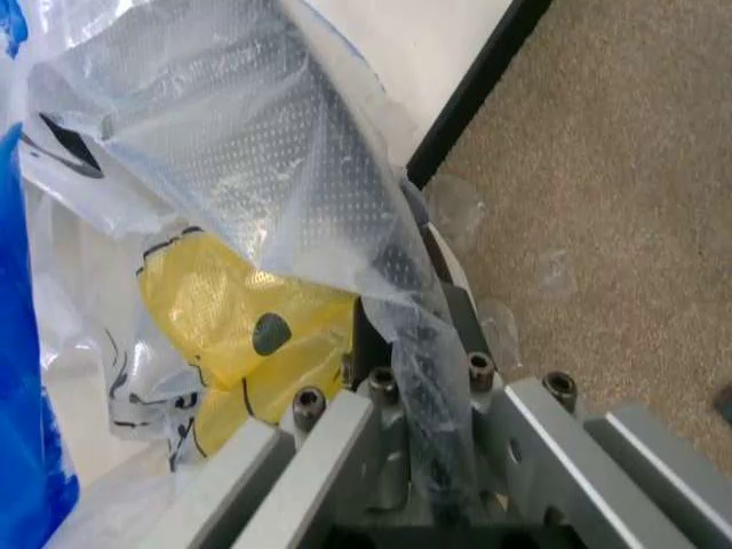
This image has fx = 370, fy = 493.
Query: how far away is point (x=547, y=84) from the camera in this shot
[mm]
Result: 443
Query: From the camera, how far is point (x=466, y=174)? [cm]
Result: 51
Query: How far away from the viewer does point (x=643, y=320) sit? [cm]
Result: 36
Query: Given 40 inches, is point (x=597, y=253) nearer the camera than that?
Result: Yes
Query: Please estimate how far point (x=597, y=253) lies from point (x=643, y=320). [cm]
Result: 7
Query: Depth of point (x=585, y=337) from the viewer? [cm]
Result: 40
